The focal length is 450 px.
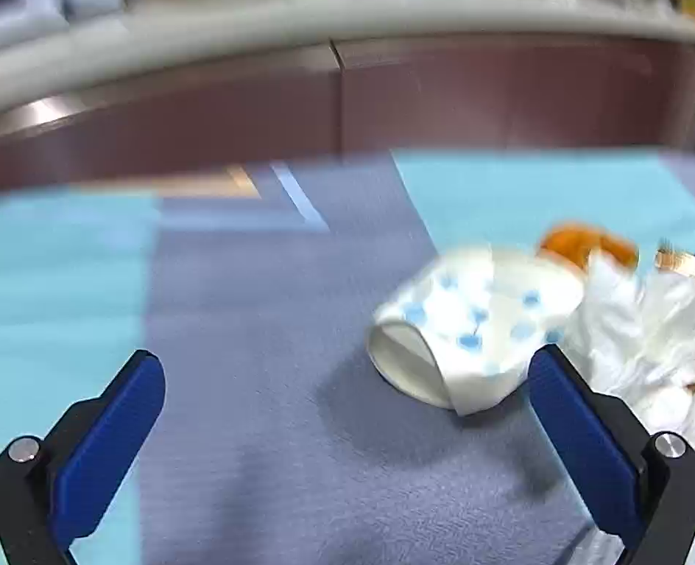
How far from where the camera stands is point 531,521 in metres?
0.151

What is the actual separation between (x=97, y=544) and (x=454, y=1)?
0.709m

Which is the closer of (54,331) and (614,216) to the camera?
(54,331)

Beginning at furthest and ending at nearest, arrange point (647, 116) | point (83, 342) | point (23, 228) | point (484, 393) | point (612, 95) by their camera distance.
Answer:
1. point (647, 116)
2. point (612, 95)
3. point (23, 228)
4. point (83, 342)
5. point (484, 393)

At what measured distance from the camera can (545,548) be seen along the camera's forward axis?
0.467ft

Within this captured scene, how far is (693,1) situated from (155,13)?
2045 millimetres

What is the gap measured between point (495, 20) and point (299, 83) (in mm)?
347

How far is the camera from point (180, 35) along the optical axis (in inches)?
16.30

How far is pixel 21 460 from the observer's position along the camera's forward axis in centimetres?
6.1

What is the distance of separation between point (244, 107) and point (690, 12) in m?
1.985

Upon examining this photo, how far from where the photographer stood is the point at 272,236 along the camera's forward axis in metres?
0.275

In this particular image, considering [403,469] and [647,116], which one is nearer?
[403,469]

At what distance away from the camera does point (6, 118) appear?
0.370 m

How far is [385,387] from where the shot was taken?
20.0 cm

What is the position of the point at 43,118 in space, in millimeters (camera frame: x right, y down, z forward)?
(-334, -168, 391)

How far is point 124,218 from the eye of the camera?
0.934 ft

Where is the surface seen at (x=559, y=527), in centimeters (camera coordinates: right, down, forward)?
(8.3, 10.0, 14.8)

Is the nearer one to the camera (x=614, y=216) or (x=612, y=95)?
(x=614, y=216)

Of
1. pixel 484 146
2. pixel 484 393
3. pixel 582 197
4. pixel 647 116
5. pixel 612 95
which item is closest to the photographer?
pixel 484 393

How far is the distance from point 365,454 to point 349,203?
17.4cm

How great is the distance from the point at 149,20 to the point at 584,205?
20.44 inches

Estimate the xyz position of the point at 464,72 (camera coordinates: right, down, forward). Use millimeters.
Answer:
(181, -314, 622)

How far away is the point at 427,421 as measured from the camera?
0.188m
